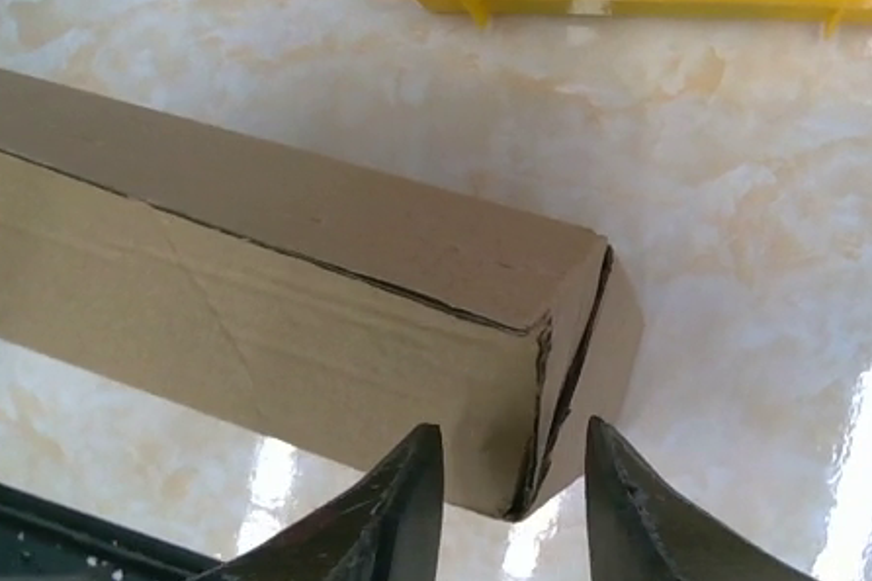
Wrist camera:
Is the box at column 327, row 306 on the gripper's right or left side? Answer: left
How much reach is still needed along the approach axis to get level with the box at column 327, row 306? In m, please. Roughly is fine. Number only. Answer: 0.03
